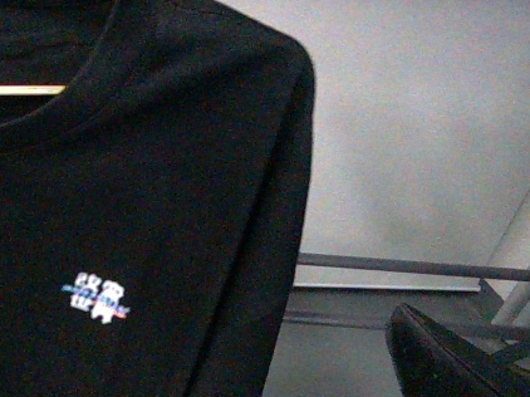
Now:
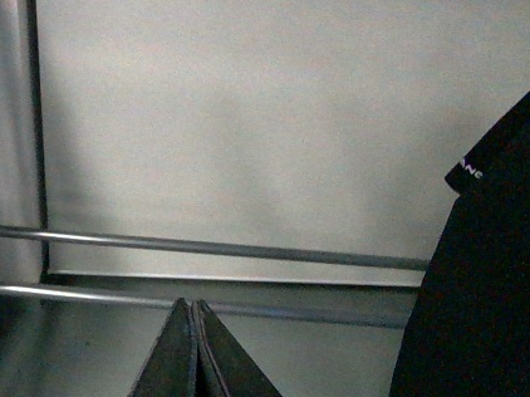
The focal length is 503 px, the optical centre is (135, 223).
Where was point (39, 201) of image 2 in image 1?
hidden
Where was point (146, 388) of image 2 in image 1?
on the gripper
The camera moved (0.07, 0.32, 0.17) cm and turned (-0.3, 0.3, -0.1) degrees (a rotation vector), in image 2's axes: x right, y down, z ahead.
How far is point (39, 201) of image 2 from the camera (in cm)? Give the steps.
In image 1: hidden, so can't triangulate
Depth by eye ≈ 145.3 cm
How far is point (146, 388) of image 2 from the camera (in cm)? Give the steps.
In image 1: it moves with the camera, so can't triangulate
Depth by eye ≈ 7.4 cm
